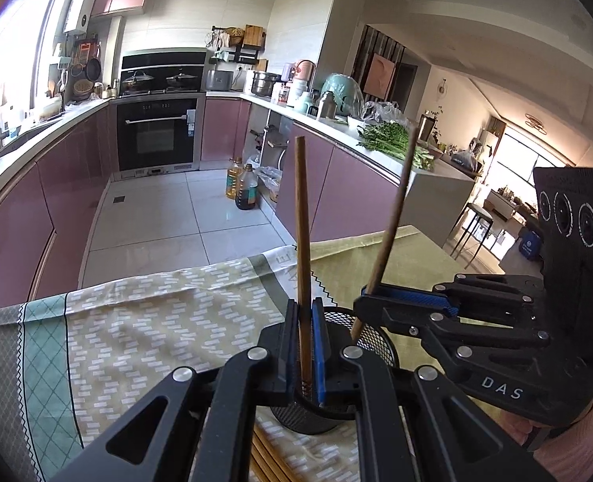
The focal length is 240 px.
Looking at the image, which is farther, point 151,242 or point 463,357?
point 151,242

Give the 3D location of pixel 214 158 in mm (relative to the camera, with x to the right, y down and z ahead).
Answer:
(-806, -809, 2187)

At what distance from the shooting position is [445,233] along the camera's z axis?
1.070 m

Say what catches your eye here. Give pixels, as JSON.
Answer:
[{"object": "mesh holder", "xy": [379, 343]}]

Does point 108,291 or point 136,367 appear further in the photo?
point 108,291

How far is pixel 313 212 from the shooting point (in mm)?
1201

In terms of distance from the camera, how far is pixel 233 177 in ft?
5.830

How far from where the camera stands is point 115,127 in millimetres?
1472

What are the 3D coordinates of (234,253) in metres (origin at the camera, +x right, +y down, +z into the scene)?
(-0.366, 0.072, 1.410)

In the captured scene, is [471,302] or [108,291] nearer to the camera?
[471,302]

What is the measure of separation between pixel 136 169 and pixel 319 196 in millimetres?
1791

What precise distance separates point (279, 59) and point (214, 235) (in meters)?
1.749

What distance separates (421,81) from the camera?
3.329 m

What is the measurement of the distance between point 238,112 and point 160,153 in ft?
2.686

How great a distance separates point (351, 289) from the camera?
332 mm

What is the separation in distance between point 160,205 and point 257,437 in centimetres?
182.0

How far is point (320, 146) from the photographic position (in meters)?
1.061

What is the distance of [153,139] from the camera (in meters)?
1.757
